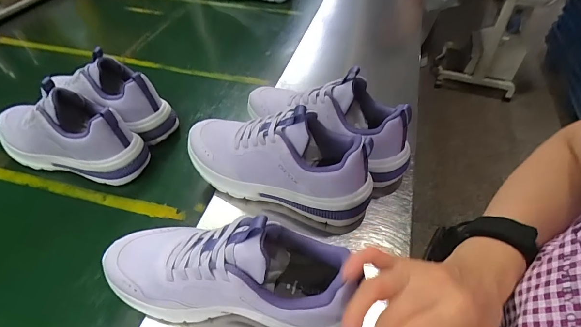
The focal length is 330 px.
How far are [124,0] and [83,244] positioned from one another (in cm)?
101.6

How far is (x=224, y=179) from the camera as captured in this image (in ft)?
1.439

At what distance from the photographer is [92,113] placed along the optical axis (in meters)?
0.524

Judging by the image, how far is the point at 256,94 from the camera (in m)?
0.539

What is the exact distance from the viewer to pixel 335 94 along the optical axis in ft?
1.394

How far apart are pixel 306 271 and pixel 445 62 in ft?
6.166

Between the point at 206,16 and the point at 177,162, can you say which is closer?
the point at 177,162

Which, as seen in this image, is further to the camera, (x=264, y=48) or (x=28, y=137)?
(x=264, y=48)

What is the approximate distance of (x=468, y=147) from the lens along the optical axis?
5.099 ft

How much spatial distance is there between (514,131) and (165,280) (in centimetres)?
193.2

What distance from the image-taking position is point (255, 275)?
0.848 ft

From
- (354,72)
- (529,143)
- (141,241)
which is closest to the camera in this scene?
(141,241)

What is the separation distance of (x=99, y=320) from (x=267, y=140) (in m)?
0.277

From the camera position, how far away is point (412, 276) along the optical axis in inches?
8.75

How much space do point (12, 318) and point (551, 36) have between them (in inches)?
97.06

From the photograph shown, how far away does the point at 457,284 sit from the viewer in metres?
0.211

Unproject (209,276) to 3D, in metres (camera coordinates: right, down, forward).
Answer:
(-0.065, 0.092, 0.267)

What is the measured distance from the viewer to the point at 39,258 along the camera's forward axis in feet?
1.384

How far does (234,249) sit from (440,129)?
1.466m

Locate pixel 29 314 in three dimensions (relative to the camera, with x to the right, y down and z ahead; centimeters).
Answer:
(-29.3, 17.1, 37.8)

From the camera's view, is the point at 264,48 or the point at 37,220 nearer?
the point at 37,220

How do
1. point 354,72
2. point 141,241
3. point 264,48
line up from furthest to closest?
1. point 264,48
2. point 354,72
3. point 141,241

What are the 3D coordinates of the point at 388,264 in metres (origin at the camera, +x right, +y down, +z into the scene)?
(0.072, 0.075, 0.236)
